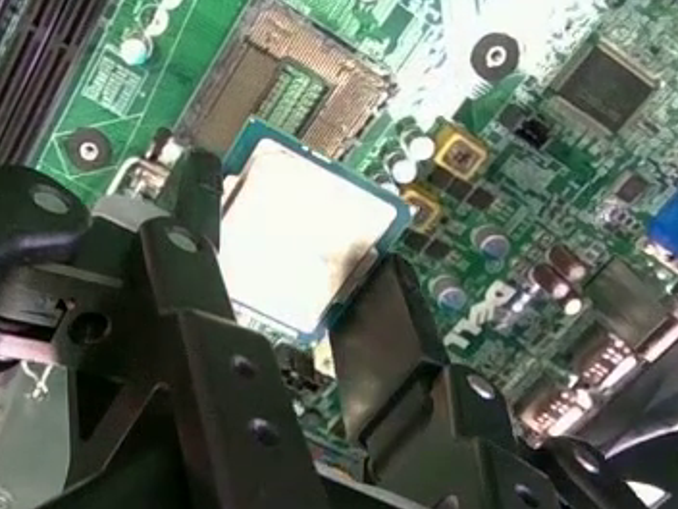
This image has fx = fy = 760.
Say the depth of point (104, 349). about 10.5 cm
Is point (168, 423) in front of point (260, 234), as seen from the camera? yes
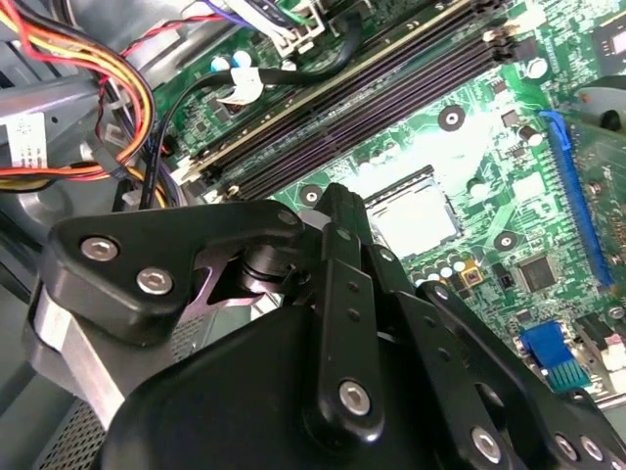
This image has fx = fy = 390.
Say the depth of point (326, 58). about 16.6 cm
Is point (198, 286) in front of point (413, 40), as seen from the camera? yes
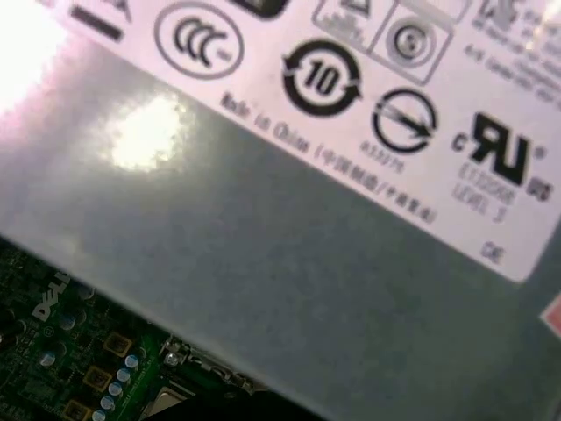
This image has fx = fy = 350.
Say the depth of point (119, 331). about 16.5 cm
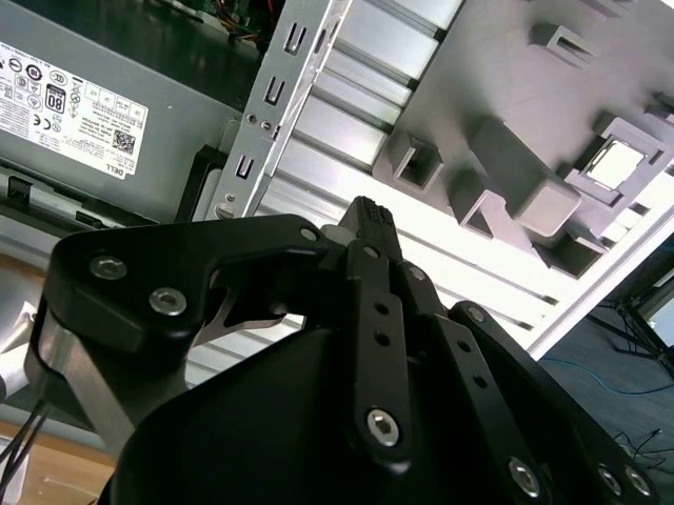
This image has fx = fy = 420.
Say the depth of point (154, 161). about 20.8 cm
